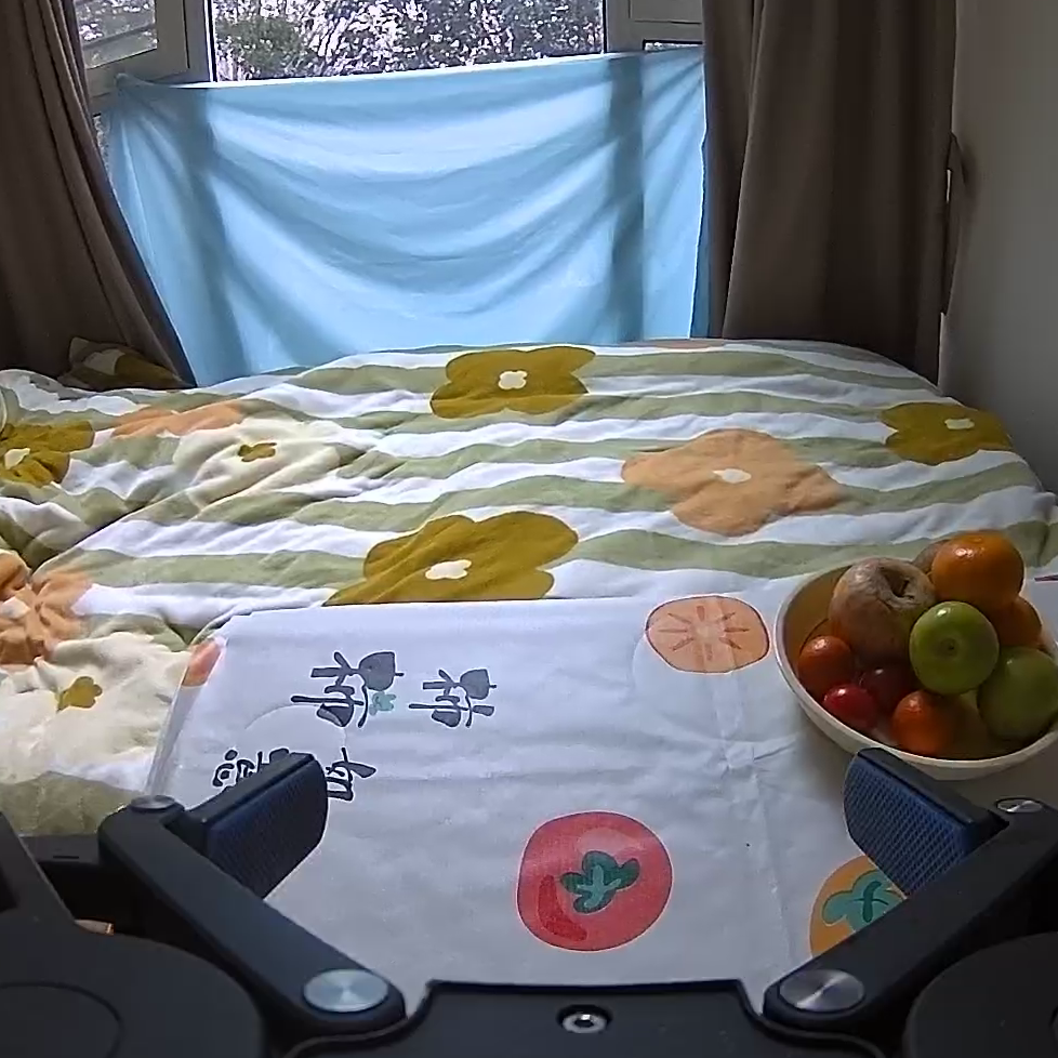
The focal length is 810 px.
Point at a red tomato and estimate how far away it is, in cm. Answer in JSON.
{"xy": [595, 877], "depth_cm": 37.8}
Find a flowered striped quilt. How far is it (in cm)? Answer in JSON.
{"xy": [48, 541], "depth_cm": 97.4}
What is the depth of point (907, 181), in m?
1.41
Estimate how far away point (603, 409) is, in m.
1.25
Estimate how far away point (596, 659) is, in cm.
51.2
